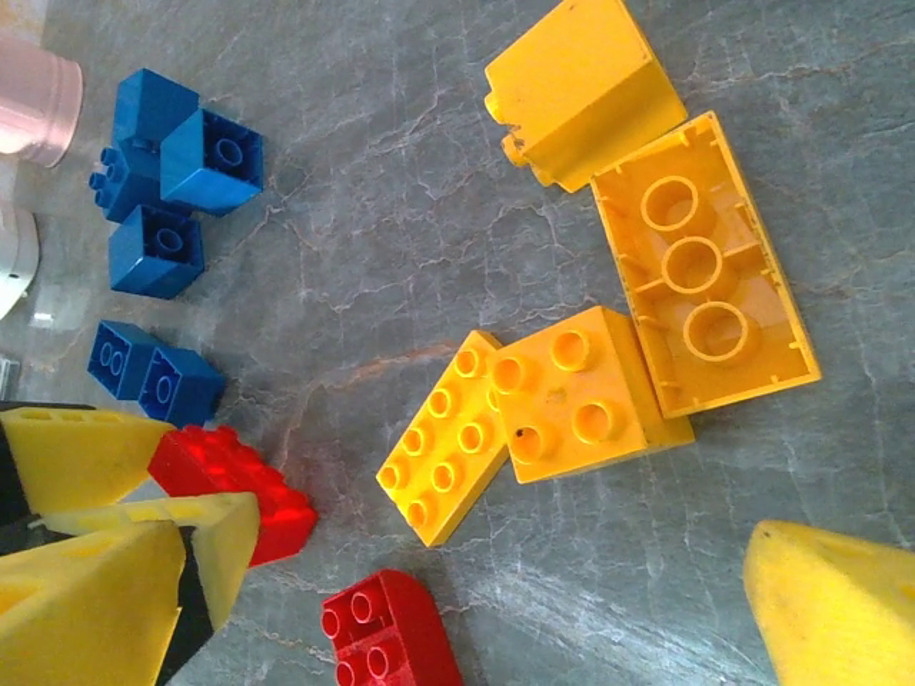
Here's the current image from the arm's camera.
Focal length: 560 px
Query: Sweeping your gaze from the left side of the picture, which of the red lego at x=382, y=628 or the square yellow brick at x=576, y=400 would you notice earlier?
Result: The red lego
Query: If a box is put right beside the red lego at x=382, y=628 on its left-hand side in the picture, is it horizontally closer to the square yellow brick at x=576, y=400 than the red lego at x=382, y=628 is?
Result: No
Query: If the image were displayed upside down on a monitor, which of the red lego at x=382, y=628 or the square yellow brick at x=576, y=400 would a viewer see further up the screen?
Result: The red lego
